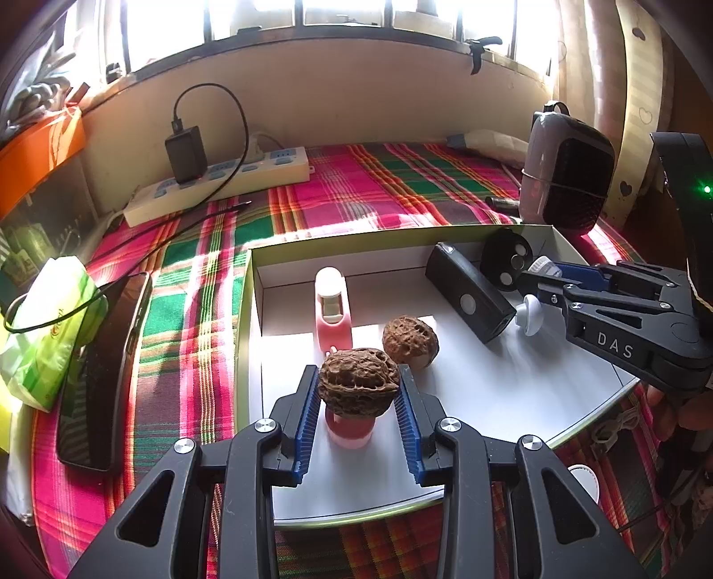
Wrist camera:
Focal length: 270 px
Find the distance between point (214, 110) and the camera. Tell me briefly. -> Roughly 11.6 in.
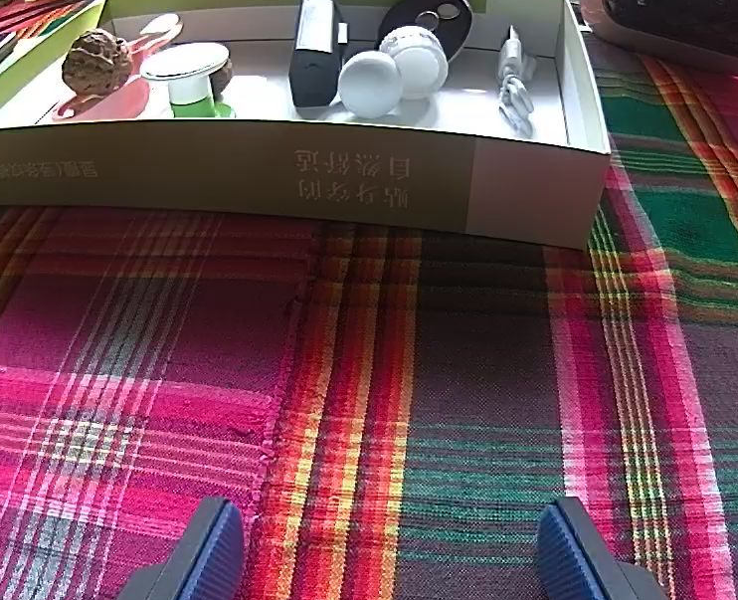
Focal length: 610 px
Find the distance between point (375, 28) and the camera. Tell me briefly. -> Roughly 11.1 in.
